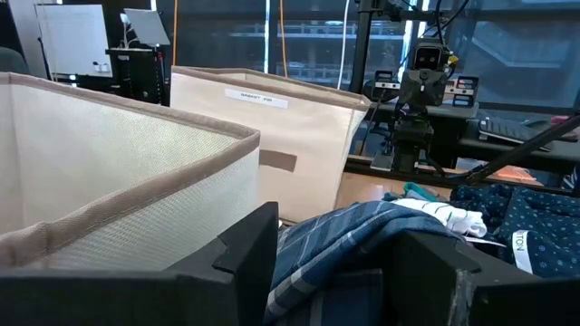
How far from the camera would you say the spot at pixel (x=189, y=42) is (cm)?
317.7 centimetres
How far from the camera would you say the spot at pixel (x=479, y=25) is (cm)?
259.4 centimetres
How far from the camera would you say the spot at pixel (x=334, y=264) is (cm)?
8.9 centimetres
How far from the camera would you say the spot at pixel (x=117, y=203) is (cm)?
10.5 centimetres
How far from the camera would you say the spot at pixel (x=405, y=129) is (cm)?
68.5 centimetres
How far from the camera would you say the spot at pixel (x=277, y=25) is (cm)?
291.7 centimetres
